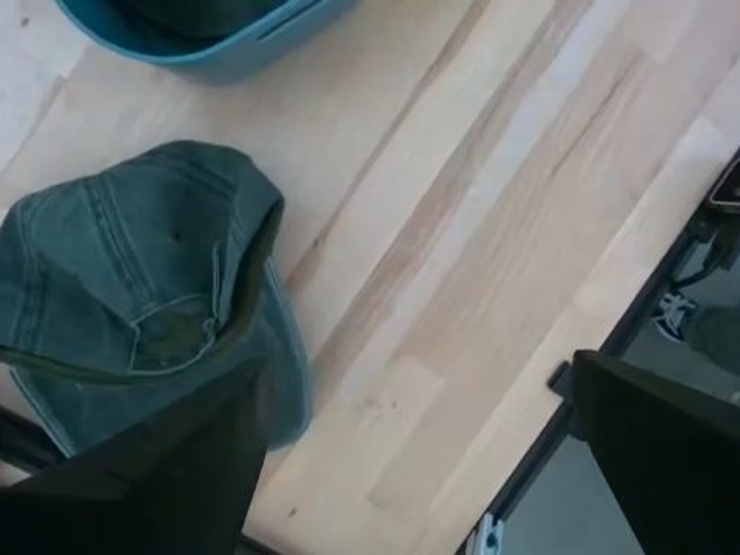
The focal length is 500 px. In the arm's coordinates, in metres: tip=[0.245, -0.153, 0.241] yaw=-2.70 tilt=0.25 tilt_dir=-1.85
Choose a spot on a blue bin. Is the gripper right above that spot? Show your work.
Blue bin: pixel (238, 48)
Where the gripper would land: (326, 254)
Offset right in the image ≈ -0.048 m
Offset up in the image ≈ 0.108 m
Image right, in the arm's axes = (cos(yaw), sin(yaw)) = (cos(-2.70), sin(-2.70)) = (-0.904, -0.427)
Image up, in the arm's axes = (-sin(yaw), cos(yaw)) = (0.427, -0.904)
Move = offset right × image right + offset up × image up = -0.048 × (-0.904, -0.427) + 0.108 × (0.427, -0.904) = (0.090, -0.077) m
New position = tip + move = (0.245, -0.153) + (0.090, -0.077) = (0.335, -0.230) m
Length of the move = √(0.090² + (-0.077)²) = 0.118 m
Lined up (within 0.02 m)? 0.118 ≥ 0.02, so no
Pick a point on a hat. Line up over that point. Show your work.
Hat: pixel (122, 298)
Where the gripper would land: (326, 254)
Offset right in the image ≈ -0.129 m
Offset up in the image ≈ -0.020 m
Image right, in the arm's axes = (cos(yaw), sin(yaw)) = (cos(-2.70), sin(-2.70)) = (-0.904, -0.427)
Image up, in the arm's axes = (-sin(yaw), cos(yaw)) = (0.427, -0.904)
Move = offset right × image right + offset up × image up = -0.129 × (-0.904, -0.427) + (-0.020) × (0.427, -0.904) = (0.108, 0.073) m
New position = tip + move = (0.245, -0.153) + (0.108, 0.073) = (0.353, -0.080) m
Length of the move = √(0.108² + 0.073²) = 0.130 m
Lined up before the move (within 0.02 m)? 0.130 ≥ 0.02, so no
